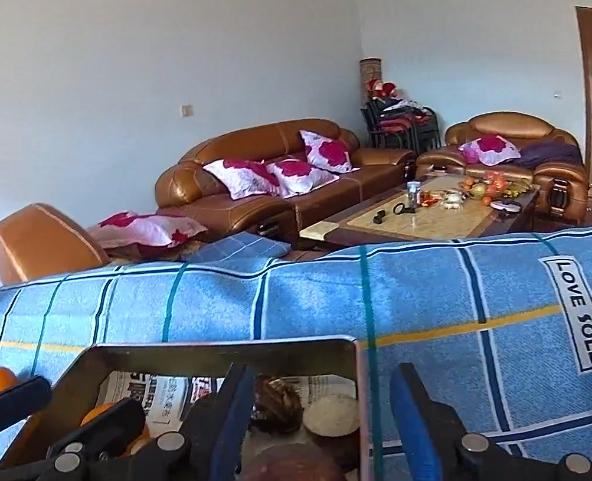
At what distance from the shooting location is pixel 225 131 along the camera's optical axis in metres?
2.871

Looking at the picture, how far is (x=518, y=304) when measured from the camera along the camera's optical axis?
0.212m

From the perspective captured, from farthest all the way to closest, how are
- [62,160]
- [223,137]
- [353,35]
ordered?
[353,35] > [223,137] > [62,160]

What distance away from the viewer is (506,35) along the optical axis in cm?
294.2

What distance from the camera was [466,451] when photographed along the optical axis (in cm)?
5.9

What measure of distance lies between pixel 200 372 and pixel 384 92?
4.020 metres

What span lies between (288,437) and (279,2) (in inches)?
149.70

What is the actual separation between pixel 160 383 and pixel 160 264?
0.400ft

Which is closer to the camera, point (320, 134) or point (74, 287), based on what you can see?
point (74, 287)

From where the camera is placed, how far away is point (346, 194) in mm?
2506

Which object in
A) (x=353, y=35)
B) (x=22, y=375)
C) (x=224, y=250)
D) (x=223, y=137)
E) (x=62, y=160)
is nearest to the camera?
(x=22, y=375)

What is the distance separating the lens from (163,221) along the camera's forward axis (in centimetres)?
147.3

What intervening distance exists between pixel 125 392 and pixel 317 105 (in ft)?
12.130

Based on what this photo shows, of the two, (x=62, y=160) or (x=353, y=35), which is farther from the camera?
(x=353, y=35)

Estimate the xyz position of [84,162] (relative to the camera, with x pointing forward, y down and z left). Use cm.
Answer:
(206.7, -54.3, 139.6)

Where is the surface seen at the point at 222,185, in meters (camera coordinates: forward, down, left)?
(2.317, -0.364, 0.476)

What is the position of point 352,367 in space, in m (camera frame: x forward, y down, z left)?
(0.212, 0.078, -0.035)

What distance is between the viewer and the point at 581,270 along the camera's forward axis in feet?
0.708

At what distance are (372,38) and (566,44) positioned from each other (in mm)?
2298

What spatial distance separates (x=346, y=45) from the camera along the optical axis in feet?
12.530

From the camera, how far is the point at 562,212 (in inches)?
90.98

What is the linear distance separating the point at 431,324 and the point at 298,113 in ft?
11.376

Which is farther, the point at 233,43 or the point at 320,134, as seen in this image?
the point at 320,134
